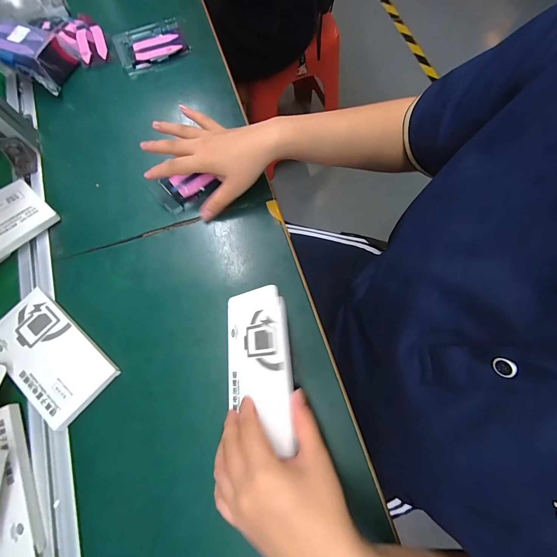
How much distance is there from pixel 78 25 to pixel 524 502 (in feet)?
2.58

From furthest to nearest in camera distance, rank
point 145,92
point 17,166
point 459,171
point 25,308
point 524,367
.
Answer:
point 145,92
point 17,166
point 25,308
point 459,171
point 524,367

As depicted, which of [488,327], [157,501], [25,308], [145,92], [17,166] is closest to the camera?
[488,327]

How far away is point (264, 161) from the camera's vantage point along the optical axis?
35.1 centimetres

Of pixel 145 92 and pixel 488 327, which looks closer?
pixel 488 327

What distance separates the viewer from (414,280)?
0.24 m

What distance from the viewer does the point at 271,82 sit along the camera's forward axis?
895 millimetres

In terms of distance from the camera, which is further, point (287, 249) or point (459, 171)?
point (287, 249)

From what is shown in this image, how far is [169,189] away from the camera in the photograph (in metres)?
0.40

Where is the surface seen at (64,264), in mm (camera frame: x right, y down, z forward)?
(-272, -18, 375)

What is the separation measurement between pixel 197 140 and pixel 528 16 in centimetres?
225.5

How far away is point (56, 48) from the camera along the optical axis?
442mm

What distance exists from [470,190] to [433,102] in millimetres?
140

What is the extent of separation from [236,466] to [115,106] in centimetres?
51.8

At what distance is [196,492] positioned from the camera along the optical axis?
0.30 metres

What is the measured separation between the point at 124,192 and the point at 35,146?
0.512 feet

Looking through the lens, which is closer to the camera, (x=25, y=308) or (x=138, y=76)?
(x=25, y=308)

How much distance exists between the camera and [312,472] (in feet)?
0.78

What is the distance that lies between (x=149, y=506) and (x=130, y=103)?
0.53 metres

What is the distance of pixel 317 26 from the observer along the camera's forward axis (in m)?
0.75

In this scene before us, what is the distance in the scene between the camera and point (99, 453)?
0.31m

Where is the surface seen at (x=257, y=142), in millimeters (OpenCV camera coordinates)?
(-24, -158, 343)

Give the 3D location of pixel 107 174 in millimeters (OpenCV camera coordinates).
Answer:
(-238, -145, 412)
